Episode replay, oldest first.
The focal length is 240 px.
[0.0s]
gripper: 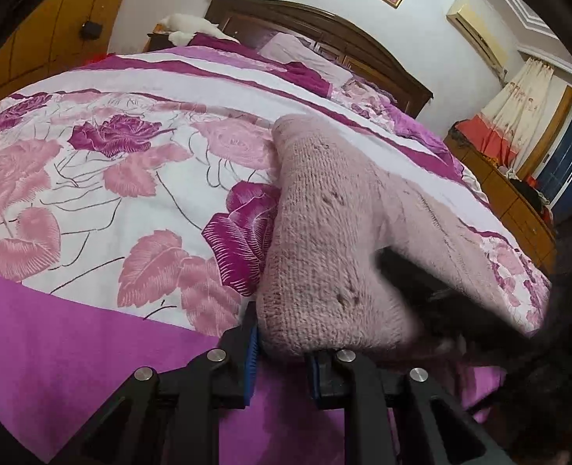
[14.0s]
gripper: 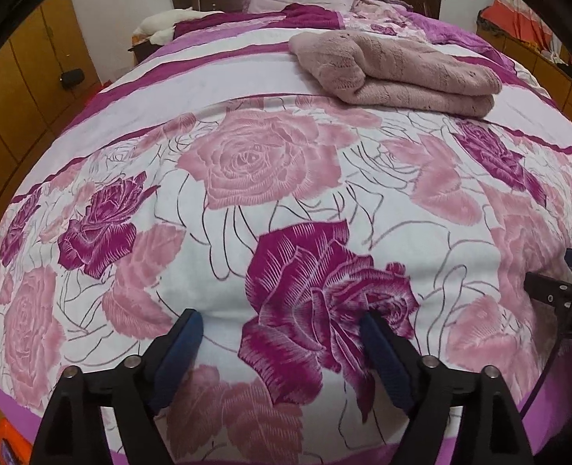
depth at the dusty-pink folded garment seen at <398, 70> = 176 mm
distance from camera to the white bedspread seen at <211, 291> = 106 mm
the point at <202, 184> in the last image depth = 146 mm
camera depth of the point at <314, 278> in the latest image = 106 mm
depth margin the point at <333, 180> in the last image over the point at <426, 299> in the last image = 45 mm
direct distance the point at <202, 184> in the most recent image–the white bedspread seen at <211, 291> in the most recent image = 73 mm
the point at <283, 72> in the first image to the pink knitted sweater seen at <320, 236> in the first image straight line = 965 mm
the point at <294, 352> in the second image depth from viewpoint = 91 mm
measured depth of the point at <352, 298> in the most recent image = 101 mm
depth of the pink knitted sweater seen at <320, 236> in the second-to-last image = 111 mm
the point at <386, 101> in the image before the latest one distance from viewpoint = 1021 mm
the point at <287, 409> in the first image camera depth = 86 mm
